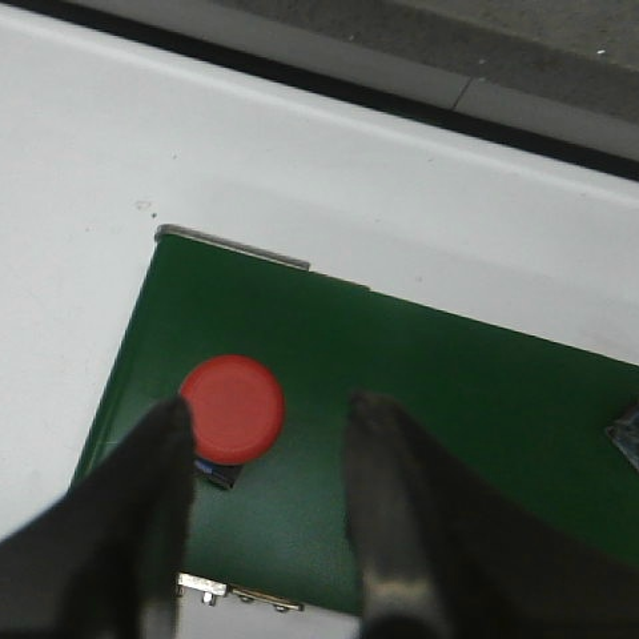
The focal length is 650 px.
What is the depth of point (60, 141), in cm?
41.6
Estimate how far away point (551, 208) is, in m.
0.438
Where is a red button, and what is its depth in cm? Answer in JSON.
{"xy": [234, 398], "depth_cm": 24.8}
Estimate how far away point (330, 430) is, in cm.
30.2
